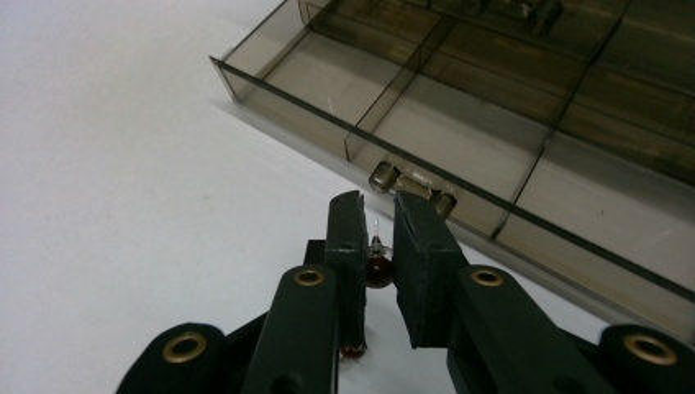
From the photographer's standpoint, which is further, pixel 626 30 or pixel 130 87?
pixel 130 87

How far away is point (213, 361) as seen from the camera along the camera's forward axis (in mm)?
54

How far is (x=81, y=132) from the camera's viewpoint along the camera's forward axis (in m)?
0.194

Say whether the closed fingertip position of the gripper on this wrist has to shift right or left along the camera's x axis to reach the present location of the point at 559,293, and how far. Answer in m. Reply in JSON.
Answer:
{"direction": "right", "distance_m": 0.071}

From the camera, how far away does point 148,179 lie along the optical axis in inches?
6.87

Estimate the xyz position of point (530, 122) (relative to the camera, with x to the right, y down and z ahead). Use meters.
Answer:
(0.088, -0.036, 0.169)

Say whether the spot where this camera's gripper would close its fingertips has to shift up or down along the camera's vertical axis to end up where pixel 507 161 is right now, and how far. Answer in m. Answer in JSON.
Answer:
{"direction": "up", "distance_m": 0.025}

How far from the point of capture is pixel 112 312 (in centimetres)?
14.5

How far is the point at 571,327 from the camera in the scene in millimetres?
127

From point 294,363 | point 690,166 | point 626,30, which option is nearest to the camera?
point 294,363

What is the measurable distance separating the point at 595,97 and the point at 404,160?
84 mm

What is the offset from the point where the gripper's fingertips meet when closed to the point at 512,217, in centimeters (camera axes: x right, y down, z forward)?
(4.7, -0.2, 0.7)

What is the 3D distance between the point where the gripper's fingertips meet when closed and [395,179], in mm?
35

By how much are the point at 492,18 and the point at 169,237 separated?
0.163 metres

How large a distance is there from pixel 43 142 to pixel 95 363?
0.429 ft

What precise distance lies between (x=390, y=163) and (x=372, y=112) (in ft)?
0.112

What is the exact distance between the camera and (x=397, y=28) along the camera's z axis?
0.579 feet

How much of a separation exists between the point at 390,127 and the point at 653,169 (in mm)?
114

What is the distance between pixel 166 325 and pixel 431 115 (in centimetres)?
15.0

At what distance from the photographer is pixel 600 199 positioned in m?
0.148

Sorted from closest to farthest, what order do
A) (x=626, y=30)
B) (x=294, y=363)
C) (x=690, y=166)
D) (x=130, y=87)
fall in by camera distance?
(x=294, y=363) < (x=626, y=30) < (x=690, y=166) < (x=130, y=87)

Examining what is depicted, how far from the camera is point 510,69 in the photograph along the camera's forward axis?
0.512ft

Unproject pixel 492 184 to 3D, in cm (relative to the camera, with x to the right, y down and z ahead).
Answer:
(6.4, -0.6, 15.6)

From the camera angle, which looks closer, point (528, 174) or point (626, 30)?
point (626, 30)

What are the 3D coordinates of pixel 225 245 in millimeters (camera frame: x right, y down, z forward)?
(-52, 21, 154)

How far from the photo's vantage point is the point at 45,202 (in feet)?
0.571

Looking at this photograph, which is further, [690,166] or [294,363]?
[690,166]
